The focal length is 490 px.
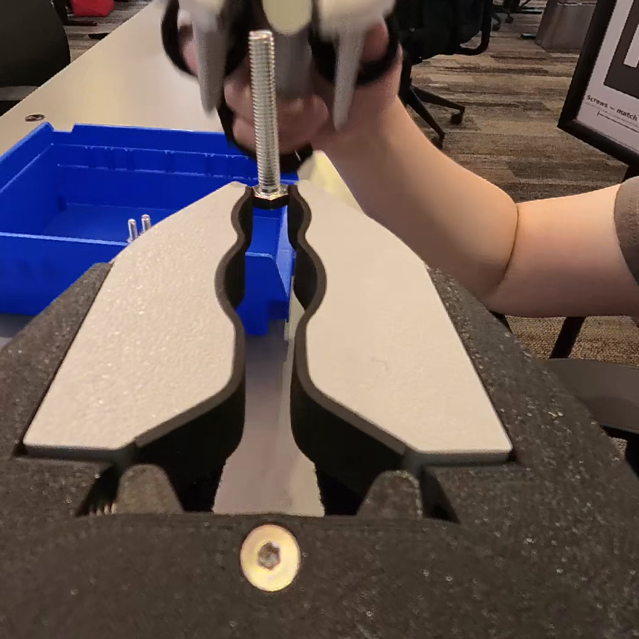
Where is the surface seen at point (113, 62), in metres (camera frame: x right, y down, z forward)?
(-0.493, -0.614, 1.007)

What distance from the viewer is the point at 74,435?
0.066m

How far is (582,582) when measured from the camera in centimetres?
6.2

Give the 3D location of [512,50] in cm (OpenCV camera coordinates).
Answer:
(150.5, -215.3, 359.2)

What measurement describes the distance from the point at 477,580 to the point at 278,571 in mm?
20

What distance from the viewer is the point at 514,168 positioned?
2.201 m

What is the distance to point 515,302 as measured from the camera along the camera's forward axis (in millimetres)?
446

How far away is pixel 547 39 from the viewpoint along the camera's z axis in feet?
11.936

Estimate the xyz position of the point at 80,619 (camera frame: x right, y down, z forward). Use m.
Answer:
(-0.023, 0.026, 0.050)

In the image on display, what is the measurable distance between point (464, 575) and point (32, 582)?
0.042 meters

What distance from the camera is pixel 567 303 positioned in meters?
0.422

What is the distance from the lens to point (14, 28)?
112.8 centimetres

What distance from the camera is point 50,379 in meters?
0.072

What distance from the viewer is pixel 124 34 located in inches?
46.86
